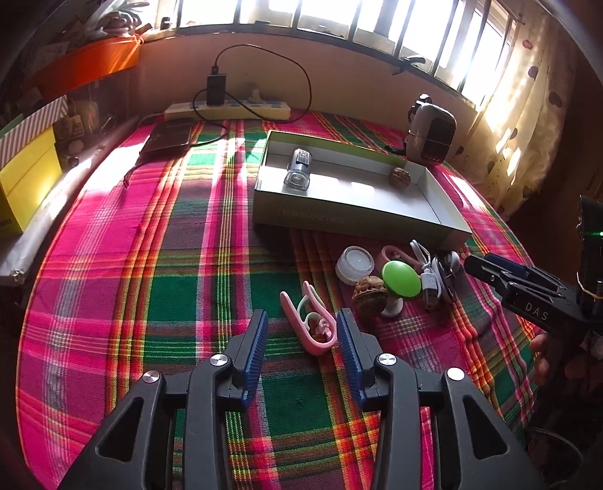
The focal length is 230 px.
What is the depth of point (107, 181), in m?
0.210
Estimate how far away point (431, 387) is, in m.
0.064
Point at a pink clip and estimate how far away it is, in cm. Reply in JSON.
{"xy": [310, 327], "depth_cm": 14.4}
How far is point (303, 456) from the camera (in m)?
0.096
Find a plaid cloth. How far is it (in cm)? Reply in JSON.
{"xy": [170, 264], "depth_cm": 16.1}
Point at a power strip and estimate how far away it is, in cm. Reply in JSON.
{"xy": [230, 109], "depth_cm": 37.2}
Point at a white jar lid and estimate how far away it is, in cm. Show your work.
Pixel: (355, 264)
Endpoints: (337, 276), (369, 253)
Size in pixels = √((369 − 337)² + (276 − 253)²) = 39 px
True size ≈ 3.2 cm
Depth = focal length × true size / size in pixels = 230 × 3.2 / 39 = 18.9 cm
